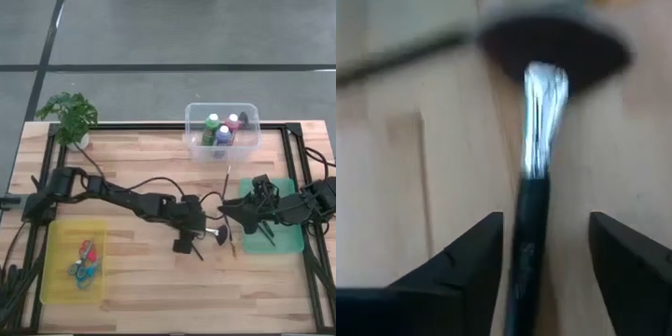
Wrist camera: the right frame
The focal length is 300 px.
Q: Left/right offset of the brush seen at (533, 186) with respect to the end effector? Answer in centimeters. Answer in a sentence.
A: For the fingers to line up with the brush seen at (533, 186), the hand should shift 0.5 cm left.
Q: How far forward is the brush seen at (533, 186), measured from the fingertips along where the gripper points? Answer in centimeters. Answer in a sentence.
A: The forward offset of the brush seen at (533, 186) from the gripper's fingertips along the gripper's axis is 1.1 cm.
